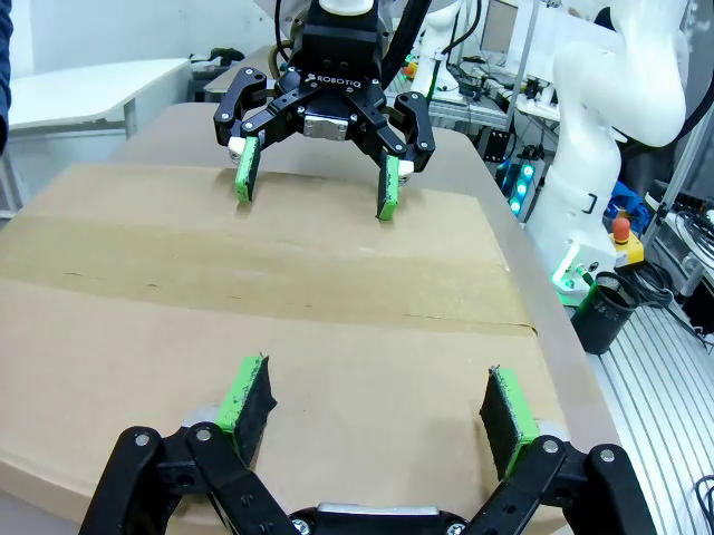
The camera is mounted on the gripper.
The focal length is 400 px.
i need the depth for the surface at (466, 49)
Measure in millimeters.

~2169 mm

Please report the distance between the lens and the box at (278, 278). Measure in millimeters.

~195 mm

please estimate depth for the surface at (396, 492)
Measure in millimeters.

~120 mm

am i right that the surface at (172, 117) is further from camera than the surface at (471, 336)
Write 1 for yes and 0 for no.

1

